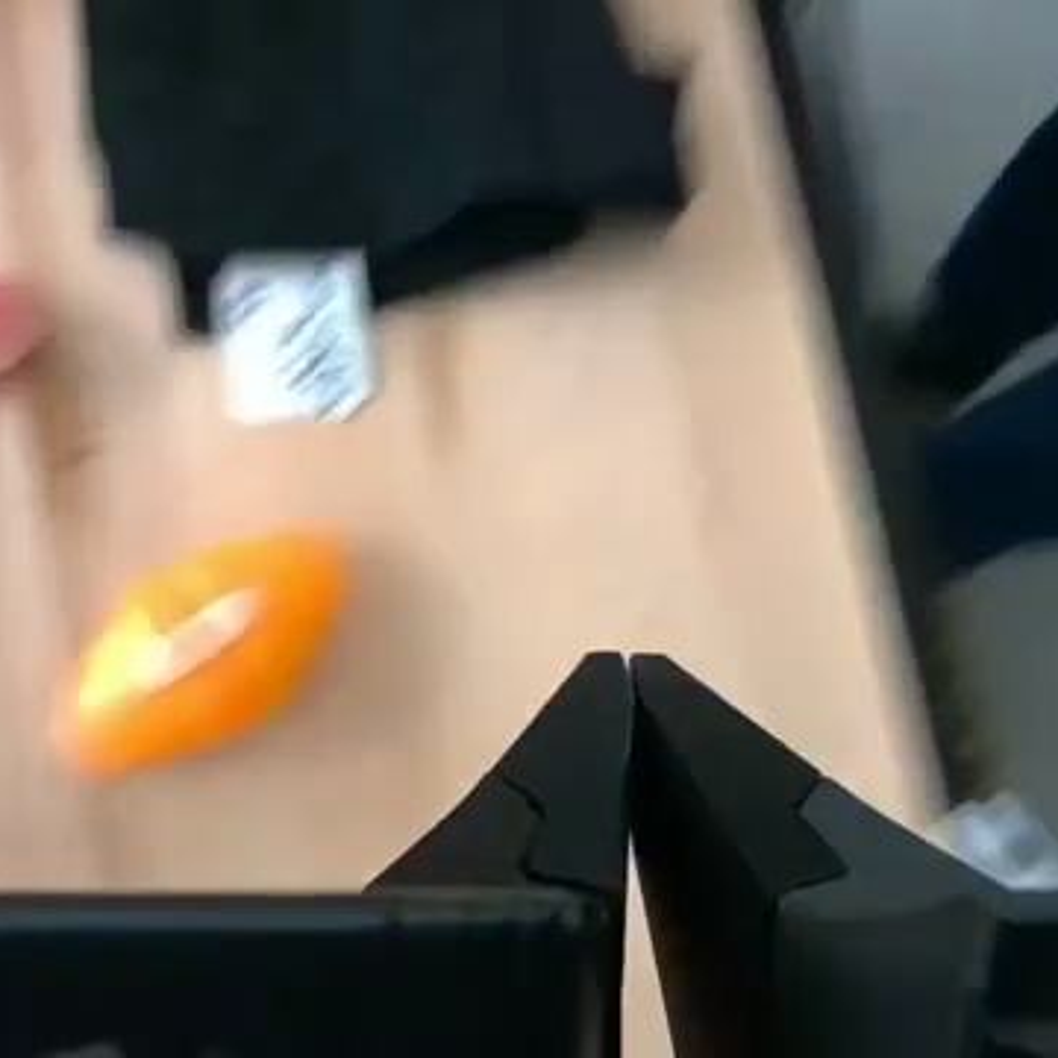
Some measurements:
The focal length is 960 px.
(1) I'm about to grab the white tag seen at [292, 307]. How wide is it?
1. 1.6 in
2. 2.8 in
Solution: 1
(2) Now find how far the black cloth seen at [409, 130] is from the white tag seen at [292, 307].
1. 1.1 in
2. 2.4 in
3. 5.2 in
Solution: 2
